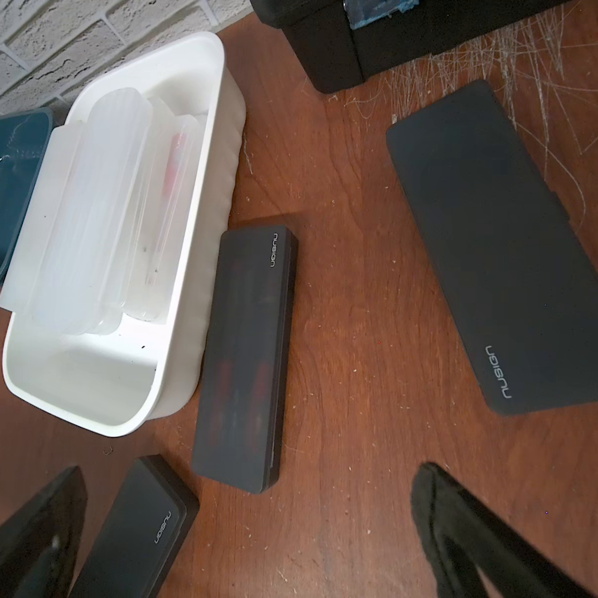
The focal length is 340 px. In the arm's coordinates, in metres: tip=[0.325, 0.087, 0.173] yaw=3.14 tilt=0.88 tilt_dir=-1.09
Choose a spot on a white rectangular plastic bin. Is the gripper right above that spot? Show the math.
White rectangular plastic bin: at (121, 378)
Where the gripper would land: (368, 435)
Error right in the picture ≈ -0.253 m
Error up in the picture ≈ 0.041 m
Picture right, in the arm's axes = (cos(yaw), sin(yaw)) = (cos(3.14), sin(3.14)) = (-1.000, 0.002)
Picture up, in the arm's axes = (-sin(yaw), cos(yaw)) = (-0.002, -1.000)
Move = error right · picture right + error up · picture up = -0.253 · (-1.000, 0.002) + 0.041 · (-0.002, -1.000) = (0.253, -0.042) m
New position = tip + move = (0.325, 0.087) + (0.253, -0.042) = (0.578, 0.045) m
Length of the move = √(0.253² + (-0.042)²) = 0.256 m
Lined up (within 0.02 m)? 0.256 ≥ 0.02, so no
